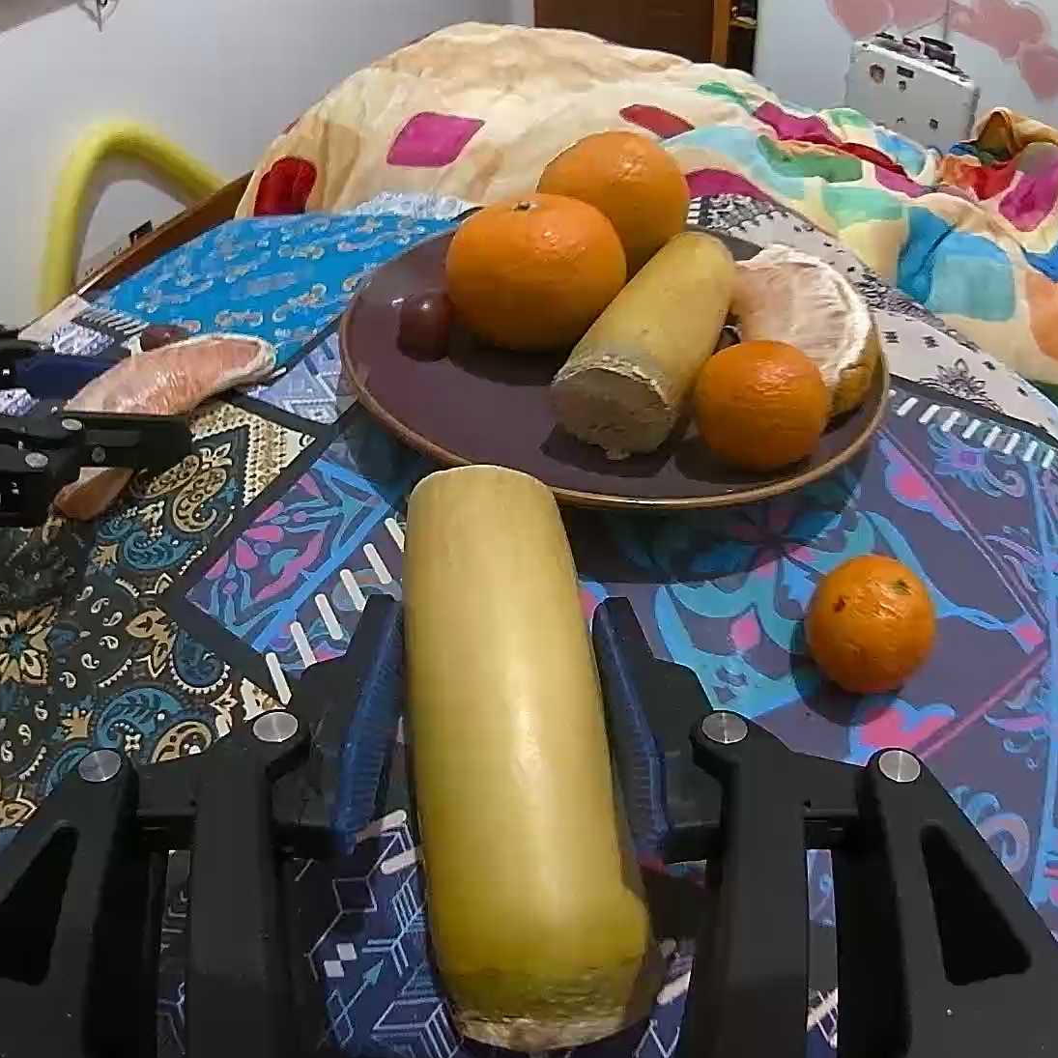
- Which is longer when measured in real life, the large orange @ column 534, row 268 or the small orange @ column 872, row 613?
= large orange
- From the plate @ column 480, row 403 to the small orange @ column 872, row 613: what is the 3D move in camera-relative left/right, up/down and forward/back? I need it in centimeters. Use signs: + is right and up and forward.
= (8.6, -5.2, -8.1)
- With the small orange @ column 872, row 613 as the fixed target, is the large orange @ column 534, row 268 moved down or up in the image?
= down
